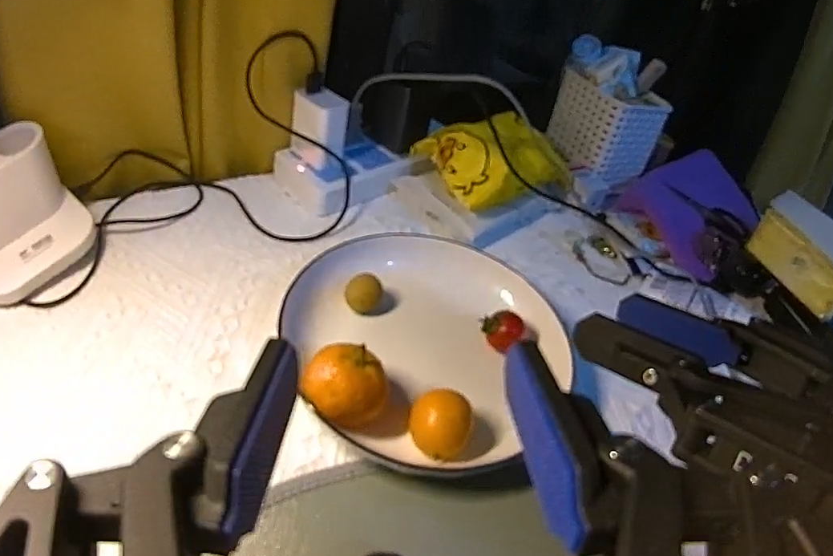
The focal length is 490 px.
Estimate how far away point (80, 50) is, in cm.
27.0
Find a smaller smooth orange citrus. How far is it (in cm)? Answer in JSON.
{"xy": [442, 423], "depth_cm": 22.9}
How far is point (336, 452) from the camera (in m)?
0.24
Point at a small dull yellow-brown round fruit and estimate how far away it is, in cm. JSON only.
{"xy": [361, 290], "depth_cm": 30.5}
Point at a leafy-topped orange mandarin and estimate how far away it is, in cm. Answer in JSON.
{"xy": [344, 384], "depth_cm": 22.9}
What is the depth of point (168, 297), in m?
0.30
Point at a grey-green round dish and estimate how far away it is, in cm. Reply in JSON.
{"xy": [466, 523], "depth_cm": 21.4}
